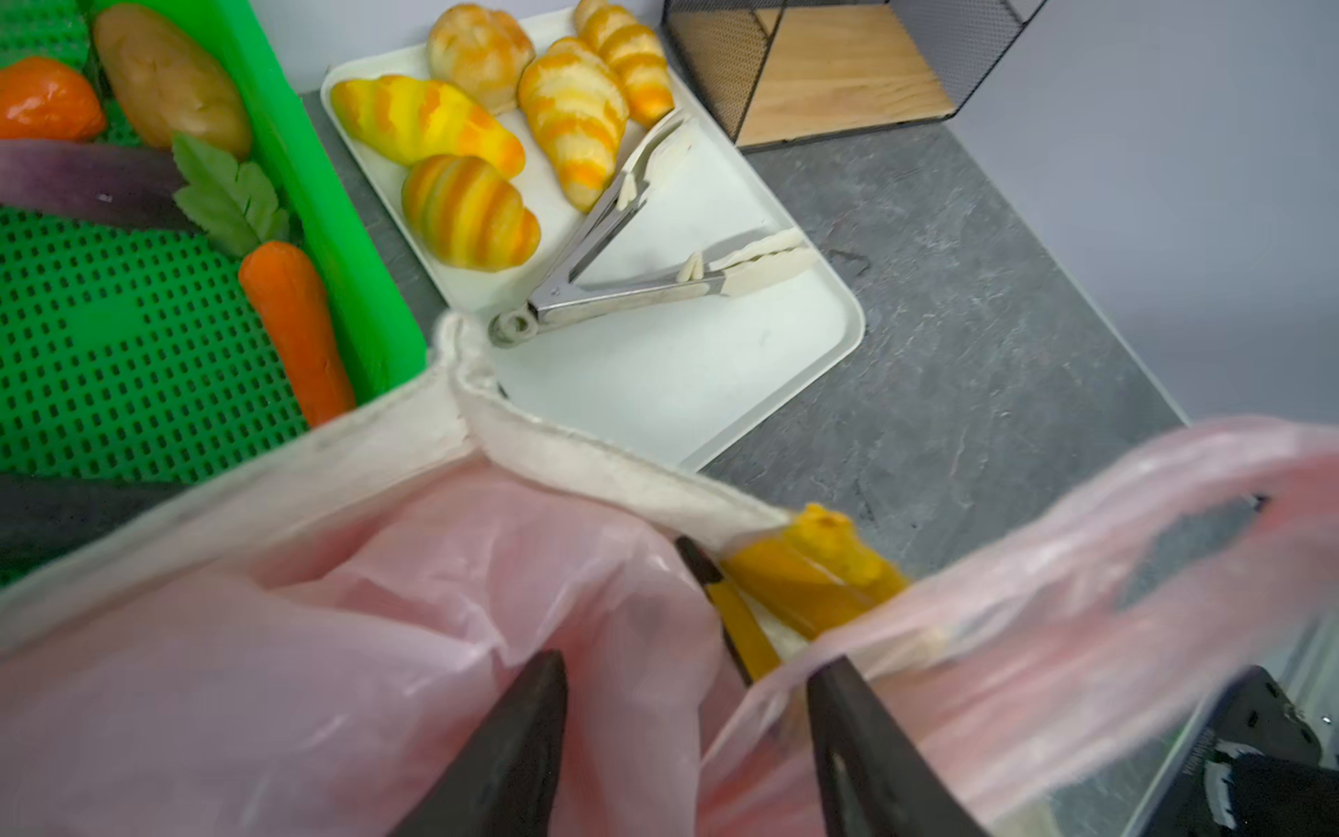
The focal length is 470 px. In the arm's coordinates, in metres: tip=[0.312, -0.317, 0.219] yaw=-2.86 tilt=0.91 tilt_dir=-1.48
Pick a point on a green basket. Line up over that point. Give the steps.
Green basket: pixel (141, 373)
Where the gripper would land: (594, 656)
Error right in the image ≈ -0.252 m
Error up in the image ≈ 0.133 m
Image right, in the arm's axes = (cos(yaw), sin(yaw)) = (cos(-2.86), sin(-2.86)) = (-0.961, -0.278)
Image up, in the arm's axes = (-sin(yaw), cos(yaw)) = (0.278, -0.961)
Move = error right × image right + error up × image up = -0.252 × (-0.961, -0.278) + 0.133 × (0.278, -0.961) = (0.279, -0.058) m
Target = tip + move = (0.312, -0.317) + (0.279, -0.058) = (0.591, -0.375) m
Distance to move = √(0.279² + (-0.058)²) = 0.285 m
Lined up before the move (within 0.02 m)? 0.285 ≥ 0.02, so no
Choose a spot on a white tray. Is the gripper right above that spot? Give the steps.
White tray: pixel (671, 376)
Where the gripper would land: (594, 656)
Error right in the image ≈ 0.044 m
Error up in the image ≈ 0.166 m
Image right, in the arm's axes = (cos(yaw), sin(yaw)) = (cos(-2.86), sin(-2.86)) = (-0.961, -0.278)
Image up, in the arm's axes = (-sin(yaw), cos(yaw)) = (0.278, -0.961)
Move = error right × image right + error up × image up = 0.044 × (-0.961, -0.278) + 0.166 × (0.278, -0.961) = (0.004, -0.172) m
Target = tip + move = (0.312, -0.317) + (0.004, -0.172) = (0.316, -0.489) m
Distance to move = √(0.004² + (-0.172)²) = 0.172 m
Lined up (within 0.02 m)? 0.172 ≥ 0.02, so no
